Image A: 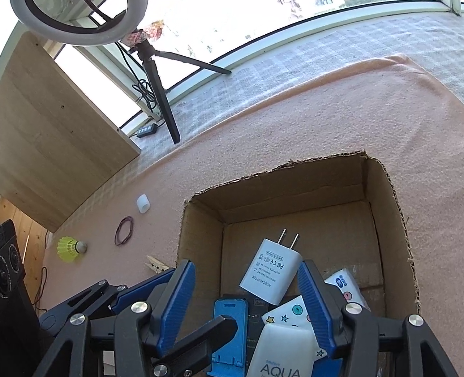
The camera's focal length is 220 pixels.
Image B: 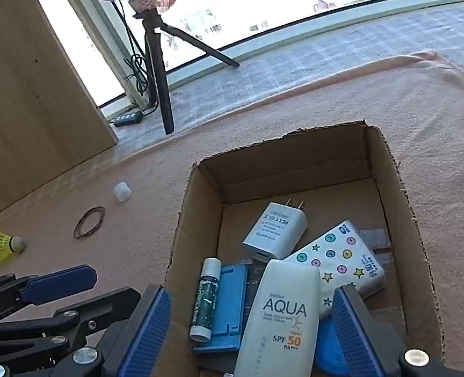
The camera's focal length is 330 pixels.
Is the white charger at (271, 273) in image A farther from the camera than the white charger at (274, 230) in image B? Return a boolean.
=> False
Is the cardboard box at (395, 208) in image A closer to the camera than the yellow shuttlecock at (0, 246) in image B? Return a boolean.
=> True
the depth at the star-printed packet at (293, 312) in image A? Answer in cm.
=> 13.9 cm
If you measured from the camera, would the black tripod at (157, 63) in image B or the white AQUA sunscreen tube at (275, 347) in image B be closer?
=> The white AQUA sunscreen tube
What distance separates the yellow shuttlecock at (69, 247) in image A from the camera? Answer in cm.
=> 39.5 cm
